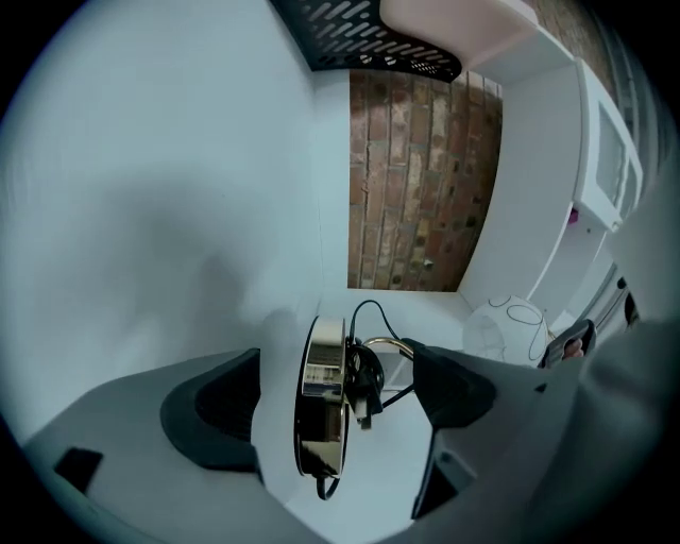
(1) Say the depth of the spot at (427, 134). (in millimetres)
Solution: about 343 millimetres
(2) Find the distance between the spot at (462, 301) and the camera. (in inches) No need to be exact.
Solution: about 19 inches
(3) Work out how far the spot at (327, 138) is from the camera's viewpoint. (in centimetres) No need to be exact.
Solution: about 32 centimetres
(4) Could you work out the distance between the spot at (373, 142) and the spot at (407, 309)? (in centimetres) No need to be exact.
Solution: about 51 centimetres
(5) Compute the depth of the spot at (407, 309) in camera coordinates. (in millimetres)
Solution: about 474 millimetres
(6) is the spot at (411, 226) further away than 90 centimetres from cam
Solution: nope
